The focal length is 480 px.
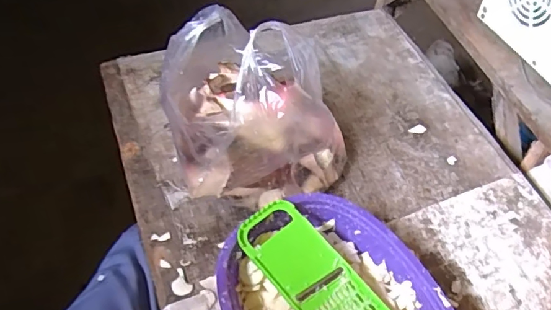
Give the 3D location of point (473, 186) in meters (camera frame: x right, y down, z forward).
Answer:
(0.294, 0.047, 0.690)

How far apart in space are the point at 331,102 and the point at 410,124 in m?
0.14

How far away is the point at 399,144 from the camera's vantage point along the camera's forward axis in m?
0.74

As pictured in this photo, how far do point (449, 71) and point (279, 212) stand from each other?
3.254 ft

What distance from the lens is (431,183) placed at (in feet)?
2.28

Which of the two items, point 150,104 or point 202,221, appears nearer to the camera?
point 202,221

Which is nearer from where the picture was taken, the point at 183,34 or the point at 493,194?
the point at 183,34

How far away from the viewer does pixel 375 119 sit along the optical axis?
0.77 m

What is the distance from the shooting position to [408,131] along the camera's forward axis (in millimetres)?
751

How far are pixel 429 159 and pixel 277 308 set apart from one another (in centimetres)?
34.2

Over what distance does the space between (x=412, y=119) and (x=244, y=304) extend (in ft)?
1.33

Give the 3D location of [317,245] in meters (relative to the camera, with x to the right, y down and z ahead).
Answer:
(0.050, 0.106, 0.558)

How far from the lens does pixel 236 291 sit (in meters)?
0.55

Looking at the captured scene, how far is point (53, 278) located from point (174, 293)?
79.8 centimetres

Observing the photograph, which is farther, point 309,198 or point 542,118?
point 542,118

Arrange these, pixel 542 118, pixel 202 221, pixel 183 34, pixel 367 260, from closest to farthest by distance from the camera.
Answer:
pixel 183 34
pixel 367 260
pixel 202 221
pixel 542 118

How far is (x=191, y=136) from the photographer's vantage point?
61.2cm

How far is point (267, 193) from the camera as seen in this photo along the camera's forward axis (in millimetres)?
645

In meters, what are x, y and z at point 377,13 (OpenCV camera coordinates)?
(0.205, -0.280, 0.956)

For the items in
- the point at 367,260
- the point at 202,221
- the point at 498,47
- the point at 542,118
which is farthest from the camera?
the point at 498,47

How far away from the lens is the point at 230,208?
2.152ft

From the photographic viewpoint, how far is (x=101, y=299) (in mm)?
620

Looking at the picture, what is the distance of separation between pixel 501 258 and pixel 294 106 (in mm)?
347
